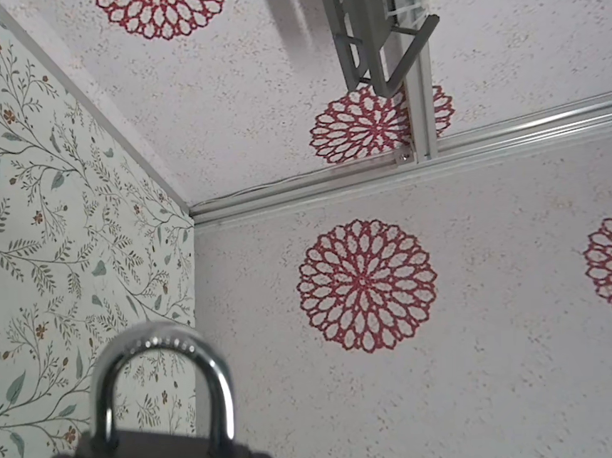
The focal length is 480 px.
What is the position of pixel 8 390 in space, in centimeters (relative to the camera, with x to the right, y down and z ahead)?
(-26.5, 13.9, 38.2)

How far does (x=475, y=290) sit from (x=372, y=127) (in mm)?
270

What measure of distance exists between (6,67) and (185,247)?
433 mm

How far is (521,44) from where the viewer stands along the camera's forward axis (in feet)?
2.316

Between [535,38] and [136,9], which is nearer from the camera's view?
[136,9]

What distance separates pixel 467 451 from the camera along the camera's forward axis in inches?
28.26

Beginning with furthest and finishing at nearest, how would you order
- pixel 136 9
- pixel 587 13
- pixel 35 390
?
pixel 587 13
pixel 136 9
pixel 35 390

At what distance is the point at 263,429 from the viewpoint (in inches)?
30.55

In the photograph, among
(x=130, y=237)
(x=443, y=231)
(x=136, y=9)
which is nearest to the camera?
(x=136, y=9)

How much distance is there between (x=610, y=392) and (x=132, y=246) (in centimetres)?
61.7

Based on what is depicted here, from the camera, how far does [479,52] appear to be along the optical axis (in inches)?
27.79

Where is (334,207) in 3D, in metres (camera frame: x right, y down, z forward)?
(0.039, -0.037, 0.896)

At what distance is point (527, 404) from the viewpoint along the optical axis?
28.62 inches

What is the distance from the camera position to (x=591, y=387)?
2.363ft

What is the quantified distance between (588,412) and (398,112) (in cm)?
42.9

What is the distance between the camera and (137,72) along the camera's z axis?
2.059 ft

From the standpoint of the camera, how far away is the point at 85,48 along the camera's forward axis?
1.890 feet

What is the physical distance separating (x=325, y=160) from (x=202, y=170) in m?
0.214

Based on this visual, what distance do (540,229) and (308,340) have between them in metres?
0.362

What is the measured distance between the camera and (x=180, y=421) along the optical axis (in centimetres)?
68.4

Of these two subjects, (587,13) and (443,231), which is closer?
(587,13)

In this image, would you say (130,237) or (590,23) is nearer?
(130,237)

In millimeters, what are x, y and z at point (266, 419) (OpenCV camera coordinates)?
(-71, 282, 780)
